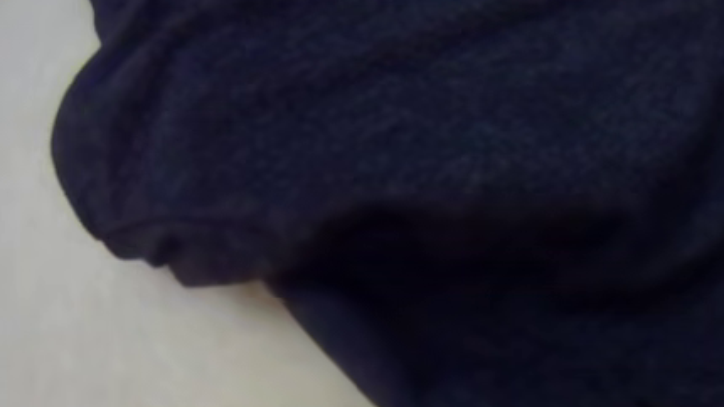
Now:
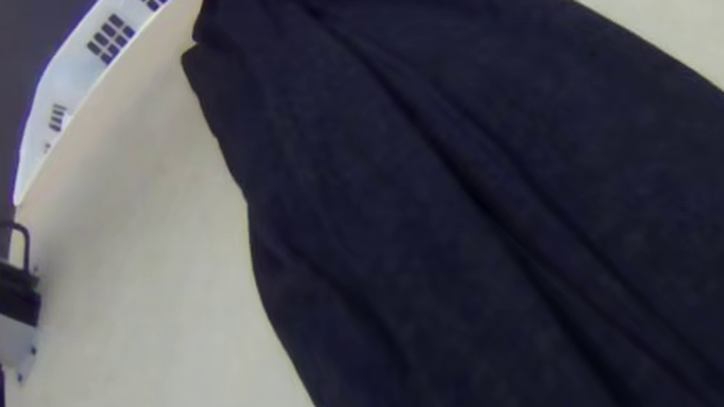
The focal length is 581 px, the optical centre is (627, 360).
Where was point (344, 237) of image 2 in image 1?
out of view
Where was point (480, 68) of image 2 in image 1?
out of view
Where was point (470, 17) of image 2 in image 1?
out of view
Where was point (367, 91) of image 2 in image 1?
out of view
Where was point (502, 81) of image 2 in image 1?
out of view
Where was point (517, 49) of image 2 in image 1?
out of view
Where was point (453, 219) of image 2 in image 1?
out of view
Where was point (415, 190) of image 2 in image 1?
out of view
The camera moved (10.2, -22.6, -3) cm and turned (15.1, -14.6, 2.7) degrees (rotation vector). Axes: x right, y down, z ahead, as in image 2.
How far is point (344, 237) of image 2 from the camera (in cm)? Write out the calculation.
Same point in image 1: out of view, so can't triangulate
Estimated depth ≈ 20.2 cm
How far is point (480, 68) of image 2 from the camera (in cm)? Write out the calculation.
Same point in image 1: out of view, so can't triangulate
Estimated depth ≈ 21.3 cm
